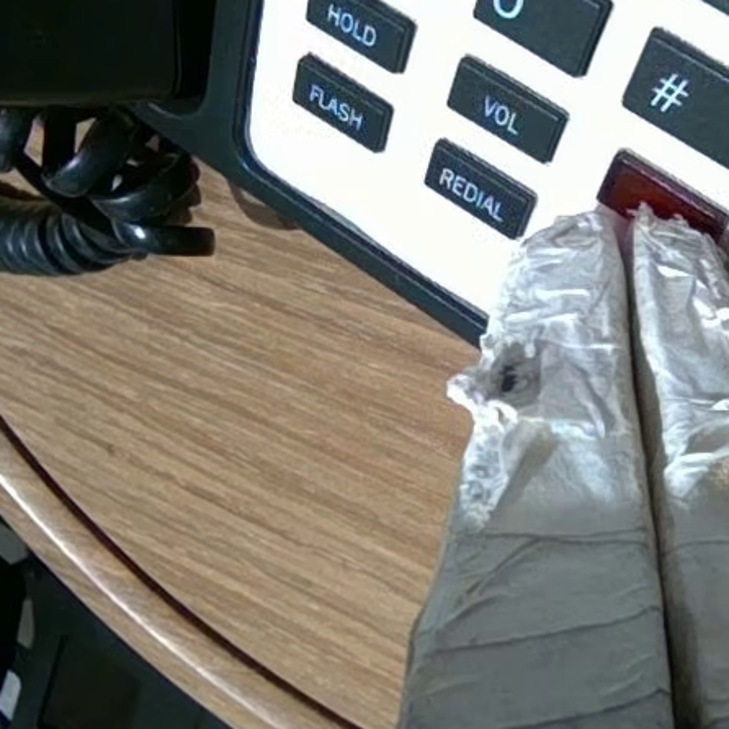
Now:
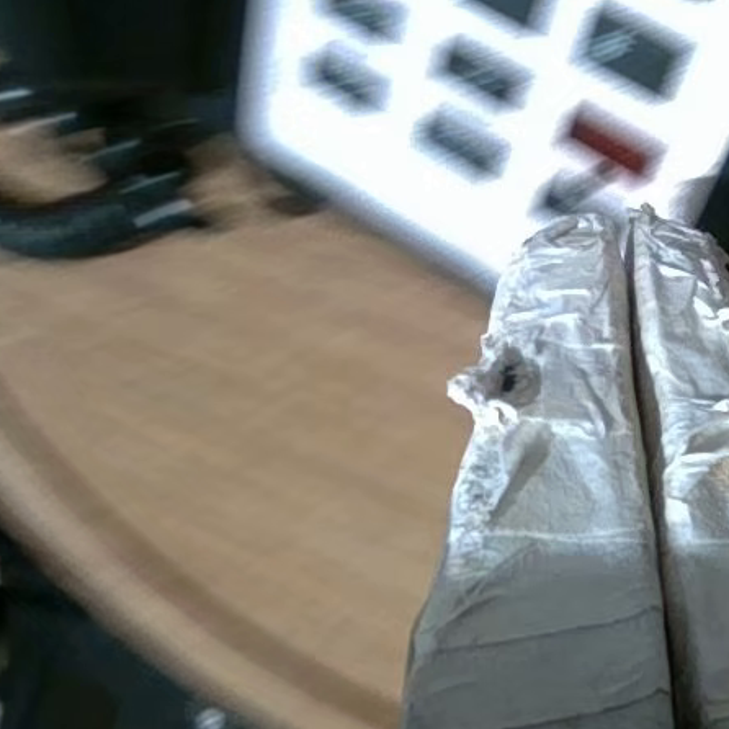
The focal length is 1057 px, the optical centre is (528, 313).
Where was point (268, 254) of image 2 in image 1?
[271, 278]
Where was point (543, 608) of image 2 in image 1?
on the gripper
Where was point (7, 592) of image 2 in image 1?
[28, 567]
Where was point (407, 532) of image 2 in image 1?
[433, 585]
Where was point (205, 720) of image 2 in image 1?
hidden
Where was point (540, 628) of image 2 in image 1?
on the gripper
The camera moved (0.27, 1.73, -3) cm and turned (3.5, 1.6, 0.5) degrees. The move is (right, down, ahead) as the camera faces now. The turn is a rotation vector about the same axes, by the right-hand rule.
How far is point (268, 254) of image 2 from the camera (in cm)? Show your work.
In image 1: (271, 278)
Lens distortion: small
Without the rotation = (271, 278) rotated by (-3.5, -1.6, -0.5) degrees = (240, 345)
Shift in y = 345 − 254 = 91 px
Pixels from centre = 345 − 313 = 32 px
Depth = (focal length × move down − pixels from centre × move ahead) ÷ shift = (1057 × 1.73 − 32 × (-3)) ÷ 91 = (1828.61 − (-96)) ÷ 91 = 1924.61 ÷ 91 = 21.1 cm
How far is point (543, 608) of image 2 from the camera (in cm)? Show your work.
In image 1: it moves with the camera, so can't triangulate
Depth by eye ≈ 7.7 cm
